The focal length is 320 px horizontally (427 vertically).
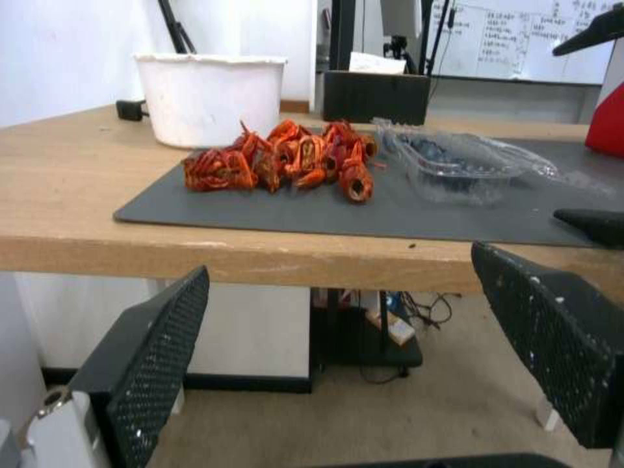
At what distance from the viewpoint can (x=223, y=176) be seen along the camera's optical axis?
0.307m

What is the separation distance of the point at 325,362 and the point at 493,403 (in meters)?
0.640

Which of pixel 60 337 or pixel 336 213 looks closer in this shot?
pixel 336 213

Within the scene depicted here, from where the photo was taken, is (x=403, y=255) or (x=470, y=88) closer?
(x=403, y=255)

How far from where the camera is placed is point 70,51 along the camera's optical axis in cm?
81.6

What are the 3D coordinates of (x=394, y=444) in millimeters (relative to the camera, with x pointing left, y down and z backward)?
(-279, 516, -1050)

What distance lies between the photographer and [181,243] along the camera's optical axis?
0.226 m

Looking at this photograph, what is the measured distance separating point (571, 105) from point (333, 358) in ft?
10.504

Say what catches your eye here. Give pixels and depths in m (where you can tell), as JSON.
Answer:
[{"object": "crayfish", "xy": [286, 160]}, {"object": "container", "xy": [455, 166], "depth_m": 0.280}]

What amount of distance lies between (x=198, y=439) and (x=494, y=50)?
2.931 meters

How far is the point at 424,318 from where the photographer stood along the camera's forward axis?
5.036ft

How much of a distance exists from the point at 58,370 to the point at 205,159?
1.310 meters

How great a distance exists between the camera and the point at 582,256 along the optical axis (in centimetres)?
23.2

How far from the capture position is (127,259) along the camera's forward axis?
22.7 cm

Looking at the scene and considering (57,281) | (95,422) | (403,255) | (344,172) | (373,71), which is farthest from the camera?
(57,281)

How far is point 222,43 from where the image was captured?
805 mm

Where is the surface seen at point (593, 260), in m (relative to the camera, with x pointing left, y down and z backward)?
(-0.204, 0.012, -0.227)

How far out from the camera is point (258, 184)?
12.64 inches
